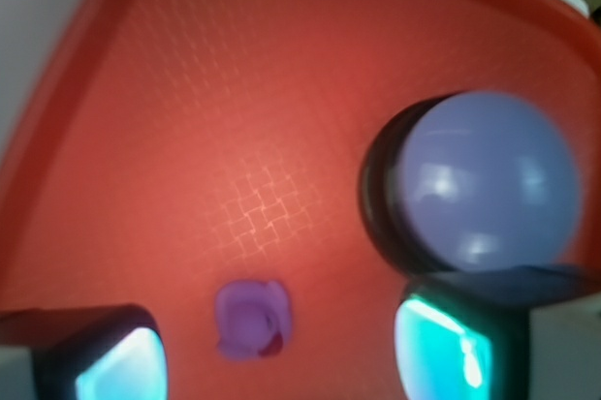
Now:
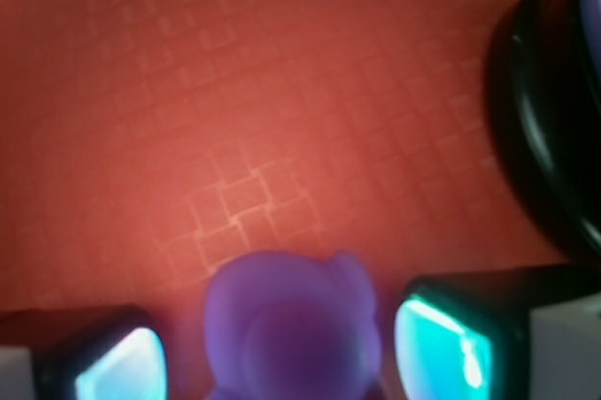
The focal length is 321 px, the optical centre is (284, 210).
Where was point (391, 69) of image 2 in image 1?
[314, 166]
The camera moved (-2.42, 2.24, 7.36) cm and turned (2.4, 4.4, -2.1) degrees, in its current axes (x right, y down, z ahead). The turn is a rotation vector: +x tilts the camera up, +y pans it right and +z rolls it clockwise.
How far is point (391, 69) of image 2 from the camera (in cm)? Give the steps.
Same point in image 1: (314, 166)
Lens distortion: small
Without the rotation = (314, 166) rotated by (-2.4, -4.4, 2.1) degrees = (291, 180)
Parallax in y = 180 − 69 = 111 px
Pixels from centre = 180 − 210 = -30 px
Depth = (focal length × move down − pixels from centre × move ahead) / parallax = (321 × 2.24 − (-30) × 7.36) / 111 = (719.04 − (-220.8)) / 111 = 939.84 / 111 = 8.5 cm
